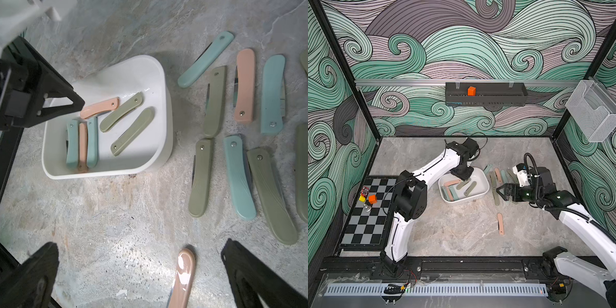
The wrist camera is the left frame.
Work out how far left or right the lone pink knife at [183, 274] is from the claw. Give it in cm. Answer: 5.9 centimeters to the right.
From the hand camera, give the lone pink knife at [183, 274]'s vertical offset from the gripper centerline. Give it in cm. Answer: 14.3 centimeters down.
if the hand moves 10 centimeters straight ahead, does it still fall short of the lone pink knife at [183, 274]
Reply YES or NO. Answer: NO.
